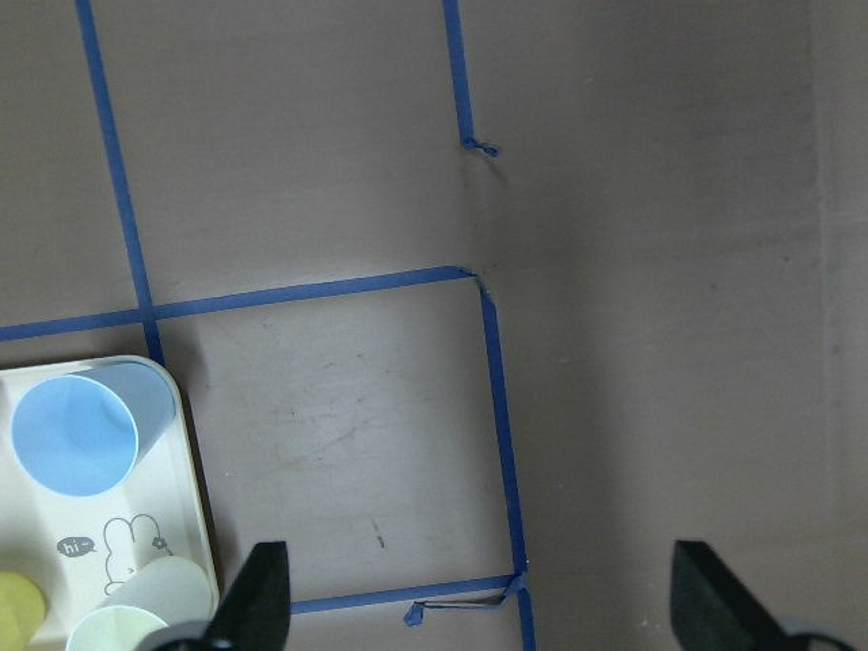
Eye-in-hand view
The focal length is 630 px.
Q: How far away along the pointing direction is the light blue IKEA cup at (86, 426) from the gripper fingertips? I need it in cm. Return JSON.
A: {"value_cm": 26.7}
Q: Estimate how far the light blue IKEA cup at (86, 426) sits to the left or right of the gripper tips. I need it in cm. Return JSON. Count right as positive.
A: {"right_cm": -25.6}
